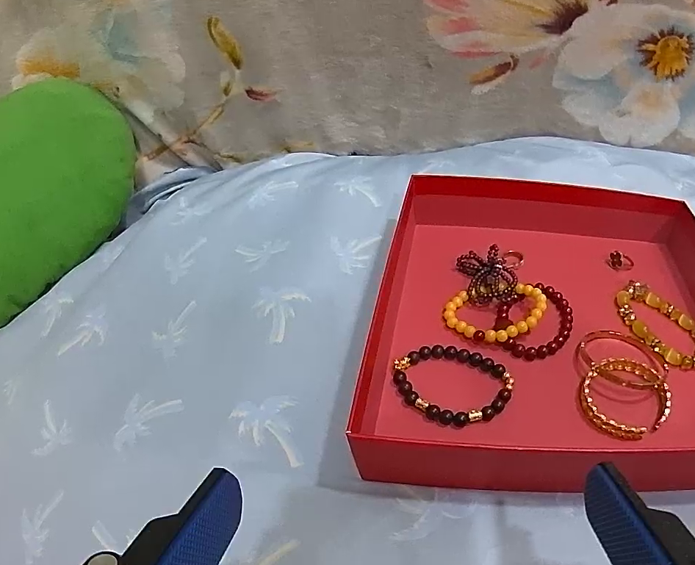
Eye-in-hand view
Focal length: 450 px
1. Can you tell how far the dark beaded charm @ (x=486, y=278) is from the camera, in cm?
31cm
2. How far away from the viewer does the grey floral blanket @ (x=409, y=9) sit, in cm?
39cm
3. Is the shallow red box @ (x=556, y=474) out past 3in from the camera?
yes
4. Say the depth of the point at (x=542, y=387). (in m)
0.24m
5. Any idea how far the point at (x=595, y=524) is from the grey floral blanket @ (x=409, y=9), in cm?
45cm
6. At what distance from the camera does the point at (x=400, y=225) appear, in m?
0.31m
